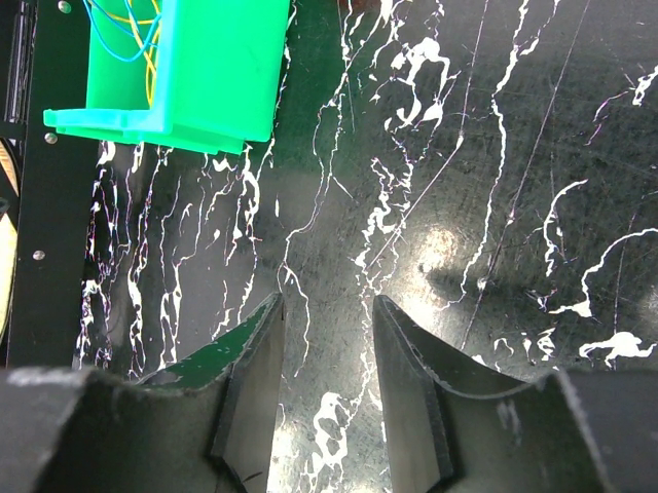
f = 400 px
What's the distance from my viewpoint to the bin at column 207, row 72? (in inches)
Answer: 8 in
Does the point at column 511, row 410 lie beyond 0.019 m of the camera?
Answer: yes
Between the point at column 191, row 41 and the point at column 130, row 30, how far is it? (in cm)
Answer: 16 cm
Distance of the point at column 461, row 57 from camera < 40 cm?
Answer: yes
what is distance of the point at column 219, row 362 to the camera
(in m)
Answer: 0.08 m
